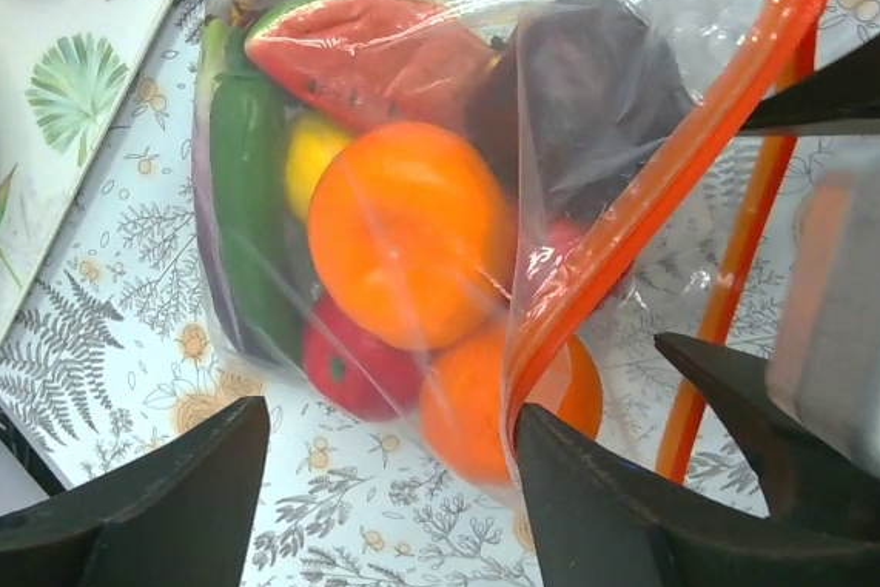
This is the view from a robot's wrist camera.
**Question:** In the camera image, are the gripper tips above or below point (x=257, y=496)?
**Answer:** In the camera image, the gripper tips are above point (x=257, y=496).

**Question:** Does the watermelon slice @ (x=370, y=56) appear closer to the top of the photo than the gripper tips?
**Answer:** Yes.

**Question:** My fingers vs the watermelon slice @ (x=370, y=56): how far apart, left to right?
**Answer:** From here, 0.8 cm left.

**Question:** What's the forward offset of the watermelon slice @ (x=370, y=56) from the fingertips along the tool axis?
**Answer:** Estimated 13.7 cm.

